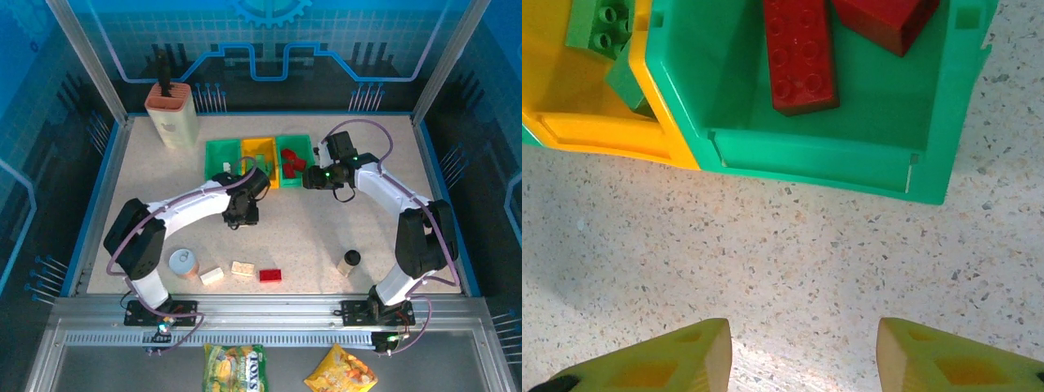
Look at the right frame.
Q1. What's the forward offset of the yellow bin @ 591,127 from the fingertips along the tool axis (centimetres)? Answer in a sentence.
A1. Projected onto the approach axis, the distance from the fingertips to the yellow bin @ 591,127 comes to 13.3 centimetres.

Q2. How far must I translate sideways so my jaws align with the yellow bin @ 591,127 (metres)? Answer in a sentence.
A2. The side-to-side move that centers the gripper on the yellow bin @ 591,127 is 0.118 metres to the left.

